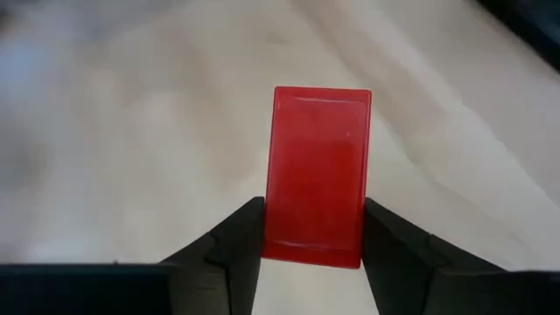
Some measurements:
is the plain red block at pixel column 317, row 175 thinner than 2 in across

yes

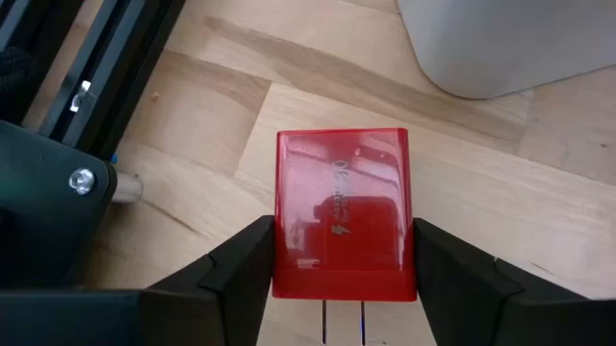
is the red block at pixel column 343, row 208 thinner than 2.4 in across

yes

